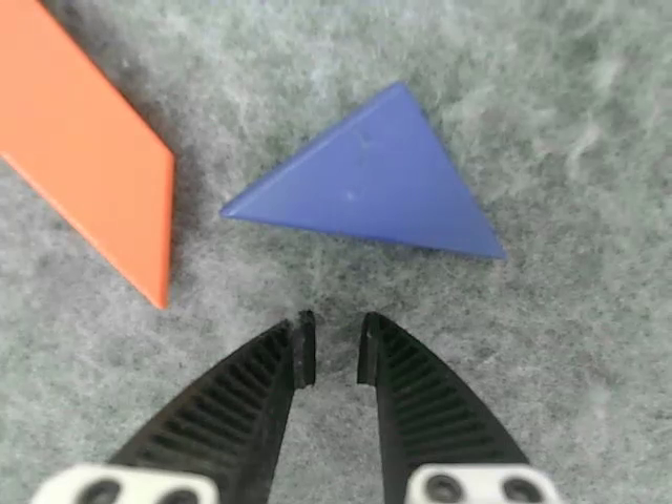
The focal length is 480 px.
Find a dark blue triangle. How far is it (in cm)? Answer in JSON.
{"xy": [376, 177], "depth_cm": 10.1}
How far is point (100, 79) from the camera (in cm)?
9.5
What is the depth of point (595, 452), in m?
0.140
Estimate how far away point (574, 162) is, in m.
0.116
